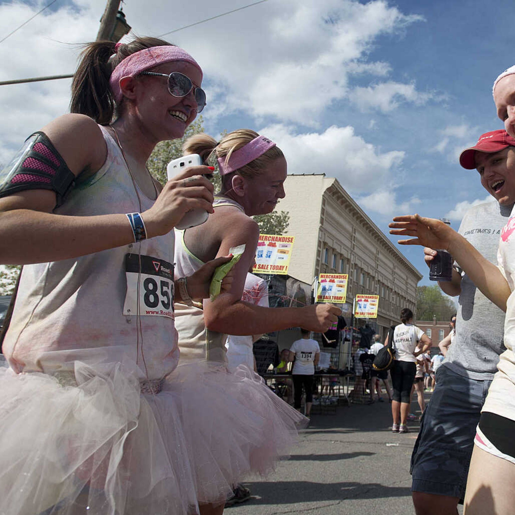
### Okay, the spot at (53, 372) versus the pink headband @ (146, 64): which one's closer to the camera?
the spot at (53, 372)

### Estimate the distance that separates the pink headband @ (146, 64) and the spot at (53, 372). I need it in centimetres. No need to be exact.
around 57cm

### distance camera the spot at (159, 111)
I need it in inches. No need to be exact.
around 45in

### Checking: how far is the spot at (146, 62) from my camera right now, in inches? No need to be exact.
around 45in

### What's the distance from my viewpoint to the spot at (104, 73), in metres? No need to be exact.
around 1.17m

